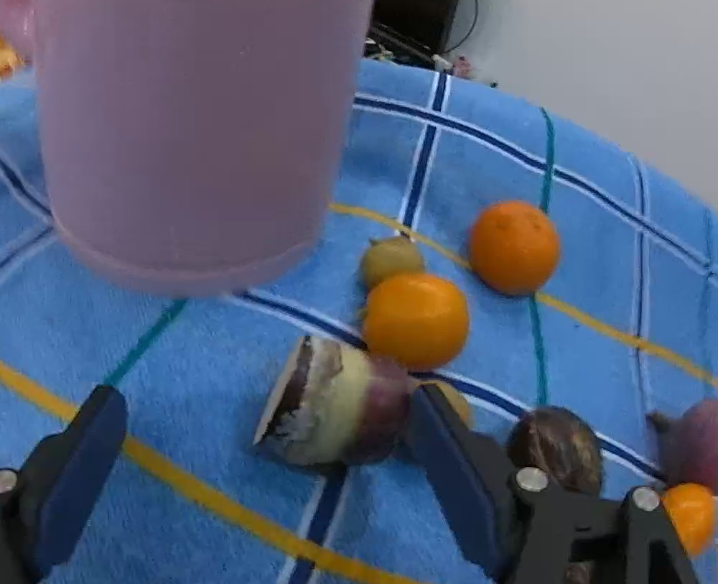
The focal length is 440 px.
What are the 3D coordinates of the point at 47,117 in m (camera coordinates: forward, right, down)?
(0.117, -0.106, -0.062)

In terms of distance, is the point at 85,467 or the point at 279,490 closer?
the point at 85,467

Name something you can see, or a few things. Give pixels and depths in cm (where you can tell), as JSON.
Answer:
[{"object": "tall lilac kettle", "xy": [189, 29], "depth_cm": 9.6}, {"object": "dark round fruit", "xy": [556, 448], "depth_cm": 12.9}, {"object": "purple round fruit", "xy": [707, 441]}, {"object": "small yellowish fruit", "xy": [392, 258], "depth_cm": 17.4}]

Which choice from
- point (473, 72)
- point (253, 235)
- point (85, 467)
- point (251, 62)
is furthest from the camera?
point (473, 72)

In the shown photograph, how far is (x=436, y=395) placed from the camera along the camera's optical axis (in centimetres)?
10.9

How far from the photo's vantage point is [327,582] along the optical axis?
0.346 feet

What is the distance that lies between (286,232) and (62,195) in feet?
0.298

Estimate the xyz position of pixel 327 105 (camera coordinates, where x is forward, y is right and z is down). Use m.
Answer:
(0.141, -0.009, -0.064)

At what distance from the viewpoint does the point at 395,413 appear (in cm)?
12.2

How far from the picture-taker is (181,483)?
11.1 centimetres

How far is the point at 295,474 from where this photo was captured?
0.126 metres

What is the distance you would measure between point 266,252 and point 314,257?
0.034m

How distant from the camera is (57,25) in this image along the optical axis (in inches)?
3.57

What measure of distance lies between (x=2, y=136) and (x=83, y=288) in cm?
10.7

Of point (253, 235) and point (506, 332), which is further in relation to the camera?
point (506, 332)

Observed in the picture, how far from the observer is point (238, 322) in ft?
0.527

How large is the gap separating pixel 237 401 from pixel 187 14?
119mm

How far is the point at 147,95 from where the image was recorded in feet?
0.348
